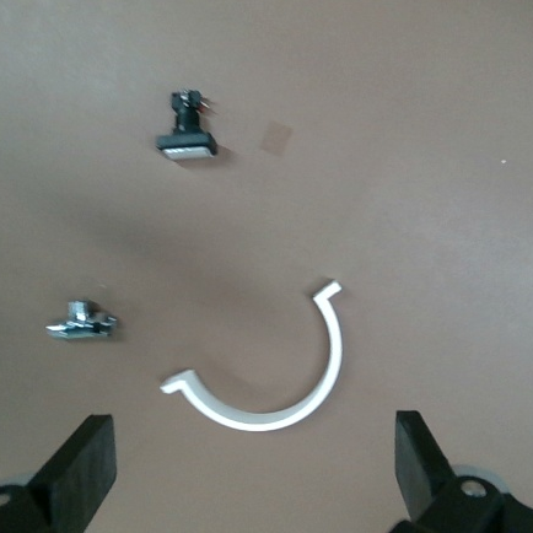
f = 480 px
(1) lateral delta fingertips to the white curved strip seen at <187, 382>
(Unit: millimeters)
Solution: 86mm to the left.
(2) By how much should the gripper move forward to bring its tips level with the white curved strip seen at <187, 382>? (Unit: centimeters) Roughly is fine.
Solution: ~28cm.
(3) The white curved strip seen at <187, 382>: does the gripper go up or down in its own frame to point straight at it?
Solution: Down.
